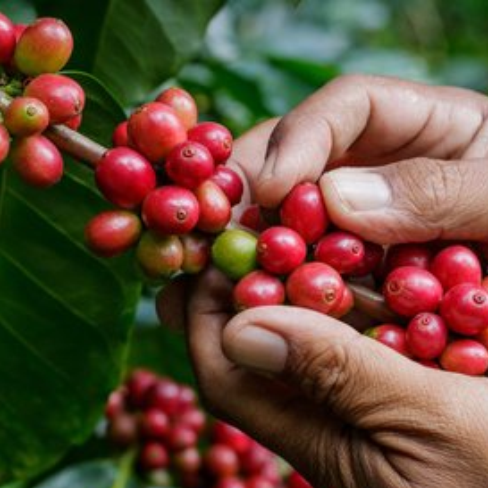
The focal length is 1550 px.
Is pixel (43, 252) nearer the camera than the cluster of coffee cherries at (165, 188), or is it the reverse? The cluster of coffee cherries at (165, 188)
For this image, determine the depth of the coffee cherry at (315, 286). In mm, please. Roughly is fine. 377 mm
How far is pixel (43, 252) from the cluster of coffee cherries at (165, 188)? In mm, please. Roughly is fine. 82 mm
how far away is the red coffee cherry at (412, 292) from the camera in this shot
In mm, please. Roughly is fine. 380 mm
